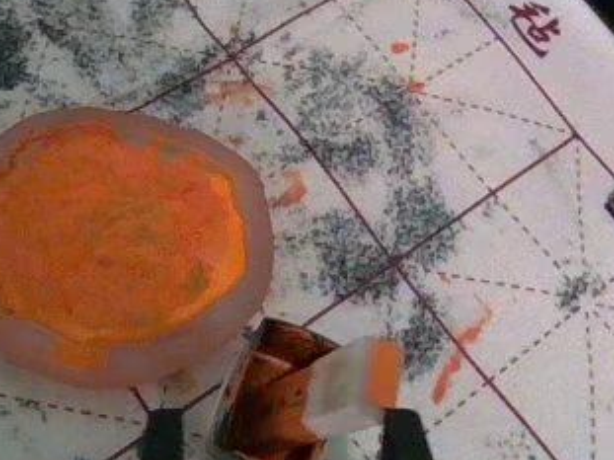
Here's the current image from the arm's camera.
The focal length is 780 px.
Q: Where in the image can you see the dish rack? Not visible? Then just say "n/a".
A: n/a
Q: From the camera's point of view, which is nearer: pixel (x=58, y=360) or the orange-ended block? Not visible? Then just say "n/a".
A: The orange-ended block, it seems.
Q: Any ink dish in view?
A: yes
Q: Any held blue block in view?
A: no
